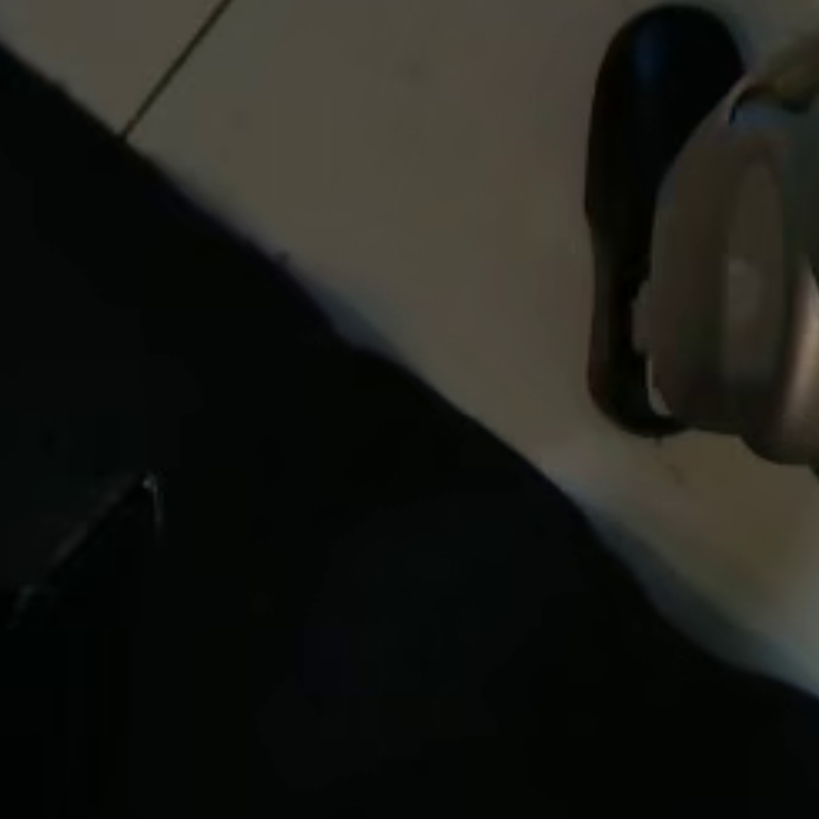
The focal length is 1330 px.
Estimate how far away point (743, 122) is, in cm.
36.3
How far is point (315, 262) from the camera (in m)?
0.652
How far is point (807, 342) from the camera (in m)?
0.323
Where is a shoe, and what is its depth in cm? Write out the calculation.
Position in the image: (673, 61)
Edge pixels: (609, 420), (682, 8)
Size in the image = sqrt((682 - 609)**2 + (420 - 8)**2) = 418 px
Actual size ~ 19.6 cm
Distance = focal length * actual size / size in the image = 1330 * 19.6 / 418 = 62.4 cm
